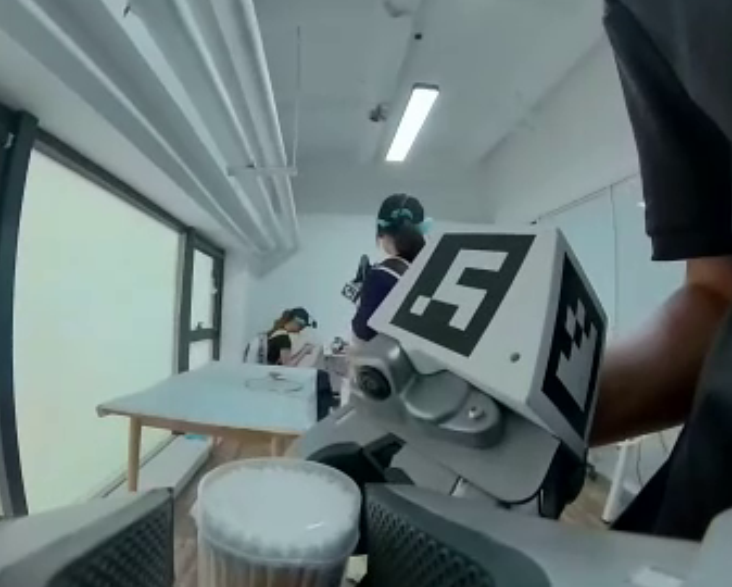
Q1. How far is the container at [279, 544] away from pixel [333, 77] (metres)?
A1. 3.35 meters

Q2. Please compute the straight-line distance between pixel [148, 270] and pixel [255, 496]. Use metres.
A2. 2.14 meters

Q3. What is the depth value of pixel [109, 372] (metres)?
A3. 1.32 meters

Q4. What's the camera depth reading for the container at [279, 544] (metres)?
A4. 0.09 meters

Q5. What is the distance between the camera and pixel [333, 77] (metres)?
A5. 2.74 meters

Q6. How distant is pixel [109, 372] from pixel [520, 238] (metres)?
A6. 1.86 meters

